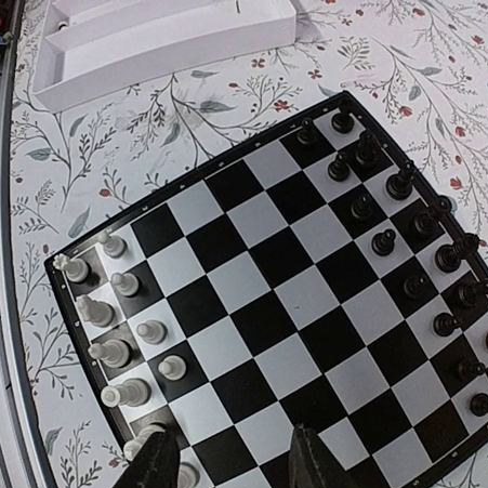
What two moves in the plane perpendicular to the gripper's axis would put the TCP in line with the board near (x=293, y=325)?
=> right 1.6 inches; down 1.9 inches
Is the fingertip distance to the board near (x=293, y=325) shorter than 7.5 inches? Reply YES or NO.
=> YES
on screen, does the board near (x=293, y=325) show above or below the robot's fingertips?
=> above
